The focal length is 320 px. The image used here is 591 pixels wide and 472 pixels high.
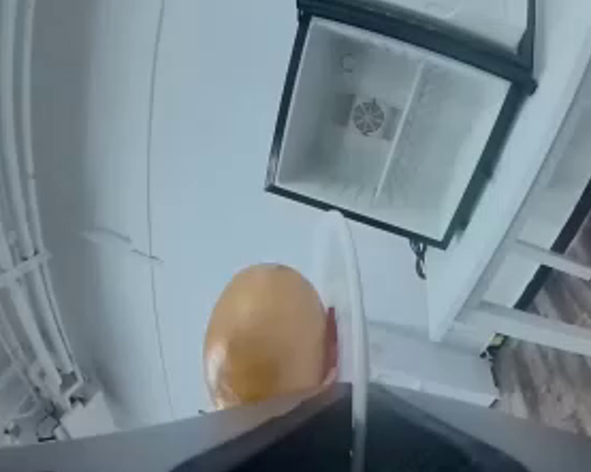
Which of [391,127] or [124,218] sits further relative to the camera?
[124,218]

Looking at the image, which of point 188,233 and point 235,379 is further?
point 188,233

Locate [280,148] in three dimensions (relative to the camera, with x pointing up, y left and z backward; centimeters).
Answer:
(19.2, 3.6, -70.7)

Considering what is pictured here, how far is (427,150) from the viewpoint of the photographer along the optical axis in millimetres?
793

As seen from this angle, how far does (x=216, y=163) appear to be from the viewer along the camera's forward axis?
1.56 metres

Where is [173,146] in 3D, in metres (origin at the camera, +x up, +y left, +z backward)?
(0.441, 0.618, -1.593)

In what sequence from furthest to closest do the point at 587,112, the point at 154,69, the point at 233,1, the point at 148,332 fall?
the point at 148,332 > the point at 154,69 > the point at 233,1 > the point at 587,112

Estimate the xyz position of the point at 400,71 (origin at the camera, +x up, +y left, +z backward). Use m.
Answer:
(0.416, -0.251, -0.727)

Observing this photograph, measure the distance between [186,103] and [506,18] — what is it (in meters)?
1.39

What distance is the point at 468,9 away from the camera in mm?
425

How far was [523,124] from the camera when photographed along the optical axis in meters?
0.49

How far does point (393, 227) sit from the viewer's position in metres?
0.70

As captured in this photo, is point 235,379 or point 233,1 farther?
point 233,1

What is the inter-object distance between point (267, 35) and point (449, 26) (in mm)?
964

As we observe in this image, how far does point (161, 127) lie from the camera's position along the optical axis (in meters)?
1.57

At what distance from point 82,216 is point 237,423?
2396mm

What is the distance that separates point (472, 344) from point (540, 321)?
1010 mm

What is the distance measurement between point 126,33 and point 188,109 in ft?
1.71

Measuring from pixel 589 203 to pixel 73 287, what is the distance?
3356mm

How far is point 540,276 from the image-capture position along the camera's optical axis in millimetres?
1264

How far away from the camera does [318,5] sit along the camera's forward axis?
1.696 ft

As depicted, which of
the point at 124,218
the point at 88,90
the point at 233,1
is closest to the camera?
the point at 233,1

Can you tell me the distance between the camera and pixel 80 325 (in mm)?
2655
